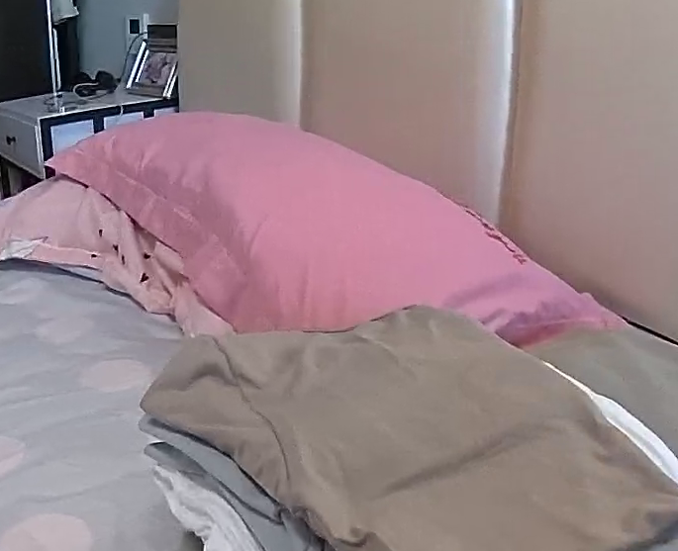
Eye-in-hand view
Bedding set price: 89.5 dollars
Pixel [334, 77] closer than 70 inches to the lens? (Y/N)
Y.
Depth reading at pixel [230, 437]? Tell me briefly.
Along the camera's viewing axis, pixel [230, 437] is 15.4 inches out.
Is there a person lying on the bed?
No, nobody is on it.
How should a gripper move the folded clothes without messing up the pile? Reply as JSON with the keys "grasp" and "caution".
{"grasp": "support the whole pile from underneath", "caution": "keep it level and move slowly so the layers don't slide or unfold"}
please estimate depth for the cream padded headboard @ [655, 79]
Use a full sentence.
The photo places the cream padded headboard @ [655, 79] at a depth of 31.3 inches.
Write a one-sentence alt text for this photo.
A bed with a bright pillow against a padded headboard, with a pile of folded clothes in front.
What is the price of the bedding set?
89.5 dollars
